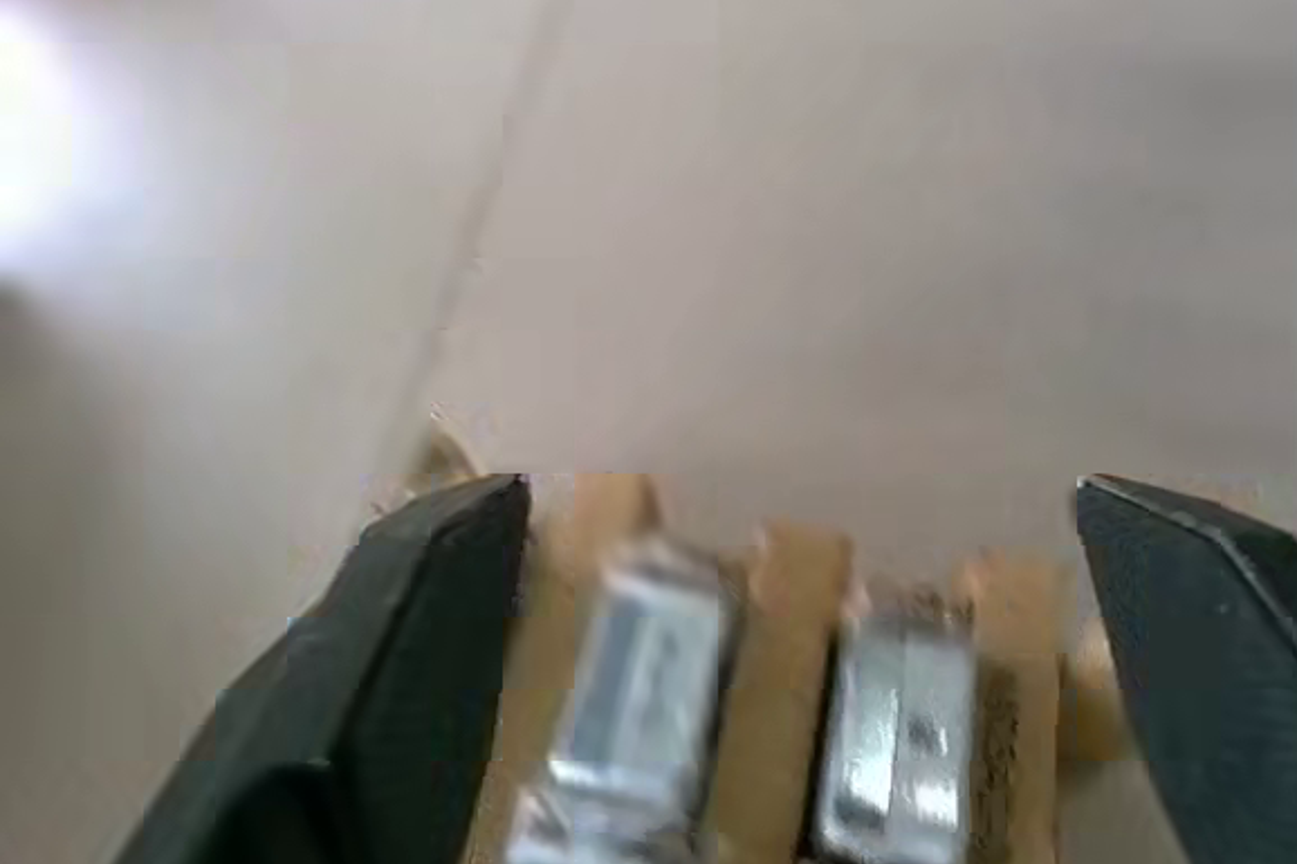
the cameras estimated length (metres):
0.05
the tray strip distance from lens (metres):
0.15
